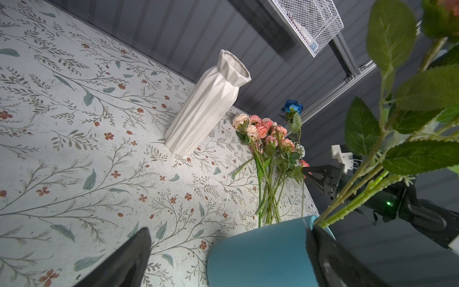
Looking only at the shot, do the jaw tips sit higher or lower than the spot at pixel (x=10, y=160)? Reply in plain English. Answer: In the shot, the jaw tips appear lower than the spot at pixel (x=10, y=160).
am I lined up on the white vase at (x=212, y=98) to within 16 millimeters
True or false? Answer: false
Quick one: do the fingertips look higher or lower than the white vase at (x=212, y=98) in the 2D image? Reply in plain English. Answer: In the 2D image, the fingertips appear lower than the white vase at (x=212, y=98).
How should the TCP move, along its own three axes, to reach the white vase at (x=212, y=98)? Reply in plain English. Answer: Using the gripper's own axes, the move from the fingertips to the white vase at (x=212, y=98) is 27 millimeters to the left, 25 millimeters up and 240 millimeters forward.
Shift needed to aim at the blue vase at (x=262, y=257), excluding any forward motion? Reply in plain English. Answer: Move the gripper 47 millimeters to the right and 146 millimeters down.
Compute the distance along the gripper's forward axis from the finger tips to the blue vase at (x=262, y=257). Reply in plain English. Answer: 73 millimeters along the approach axis.
